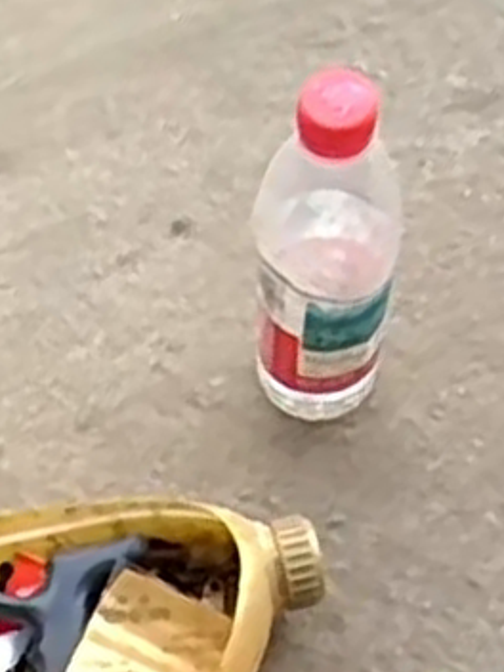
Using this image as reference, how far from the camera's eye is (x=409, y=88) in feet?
2.407

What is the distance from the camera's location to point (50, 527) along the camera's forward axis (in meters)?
0.597

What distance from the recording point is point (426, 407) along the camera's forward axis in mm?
666

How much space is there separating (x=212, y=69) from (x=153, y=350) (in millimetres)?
179

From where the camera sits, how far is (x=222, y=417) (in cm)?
66.5

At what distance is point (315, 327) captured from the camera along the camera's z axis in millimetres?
586

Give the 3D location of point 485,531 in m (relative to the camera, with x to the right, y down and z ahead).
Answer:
(0.115, 0.096, 0.633)

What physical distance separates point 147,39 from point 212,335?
7.65 inches

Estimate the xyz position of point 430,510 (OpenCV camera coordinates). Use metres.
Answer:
(0.088, 0.086, 0.637)

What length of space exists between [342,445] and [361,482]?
2.3cm

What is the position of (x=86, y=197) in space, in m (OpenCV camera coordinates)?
(-0.092, -0.077, 0.726)

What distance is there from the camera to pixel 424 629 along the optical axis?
0.611 metres

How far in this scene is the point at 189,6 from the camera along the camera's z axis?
0.770 metres

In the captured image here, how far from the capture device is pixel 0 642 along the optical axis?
1.907 ft

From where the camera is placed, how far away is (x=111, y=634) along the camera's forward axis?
565mm

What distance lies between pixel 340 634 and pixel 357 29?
0.345 m

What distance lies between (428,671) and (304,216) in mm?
220

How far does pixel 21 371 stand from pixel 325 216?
0.624 ft
